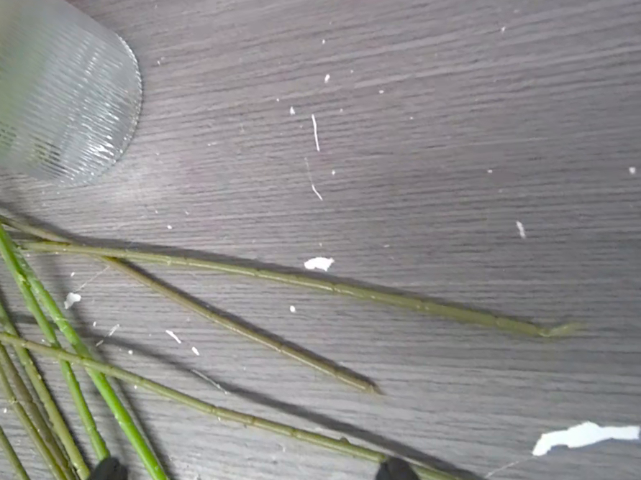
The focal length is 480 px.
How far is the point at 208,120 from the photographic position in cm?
23.8

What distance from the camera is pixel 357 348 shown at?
0.21m

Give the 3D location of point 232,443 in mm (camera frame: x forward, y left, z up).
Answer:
(220, 42, -86)

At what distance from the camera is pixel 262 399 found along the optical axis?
21.9cm

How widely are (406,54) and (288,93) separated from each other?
0.06 meters

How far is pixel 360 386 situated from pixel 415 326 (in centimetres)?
3.3

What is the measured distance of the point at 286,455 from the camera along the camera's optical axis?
0.21m

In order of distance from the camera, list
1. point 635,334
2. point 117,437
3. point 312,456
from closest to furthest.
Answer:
point 635,334 < point 312,456 < point 117,437

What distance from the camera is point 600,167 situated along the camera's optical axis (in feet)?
0.65

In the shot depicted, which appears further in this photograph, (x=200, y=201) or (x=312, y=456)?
(x=200, y=201)

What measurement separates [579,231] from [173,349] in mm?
181

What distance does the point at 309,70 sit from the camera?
0.23 m

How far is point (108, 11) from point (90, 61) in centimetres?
6.3

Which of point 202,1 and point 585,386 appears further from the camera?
point 202,1

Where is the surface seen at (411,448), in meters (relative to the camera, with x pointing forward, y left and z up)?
(0.204, -0.034, -0.077)

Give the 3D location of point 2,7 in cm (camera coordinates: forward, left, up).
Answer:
(17.0, 12.6, 8.6)

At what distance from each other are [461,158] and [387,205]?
3.5 cm

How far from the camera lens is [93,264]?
0.808 feet

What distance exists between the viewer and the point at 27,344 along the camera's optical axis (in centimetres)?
23.0

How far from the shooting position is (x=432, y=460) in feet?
0.66

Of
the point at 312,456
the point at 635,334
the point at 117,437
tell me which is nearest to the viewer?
the point at 635,334

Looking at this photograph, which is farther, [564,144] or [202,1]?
[202,1]

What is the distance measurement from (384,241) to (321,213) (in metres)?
0.03
